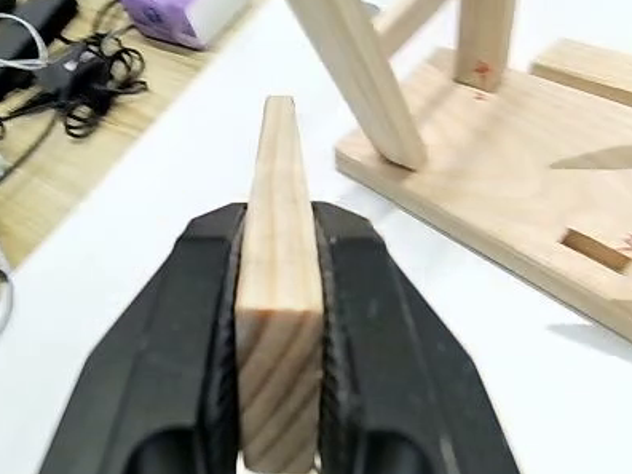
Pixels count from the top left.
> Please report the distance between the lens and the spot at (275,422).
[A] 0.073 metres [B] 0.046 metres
A
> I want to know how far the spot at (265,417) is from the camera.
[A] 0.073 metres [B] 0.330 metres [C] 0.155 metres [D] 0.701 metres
A
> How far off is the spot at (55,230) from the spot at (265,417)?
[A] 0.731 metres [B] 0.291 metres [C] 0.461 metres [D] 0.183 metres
C
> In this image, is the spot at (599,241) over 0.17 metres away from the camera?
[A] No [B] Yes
B
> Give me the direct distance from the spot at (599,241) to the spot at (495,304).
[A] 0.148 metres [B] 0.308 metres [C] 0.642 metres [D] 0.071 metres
D
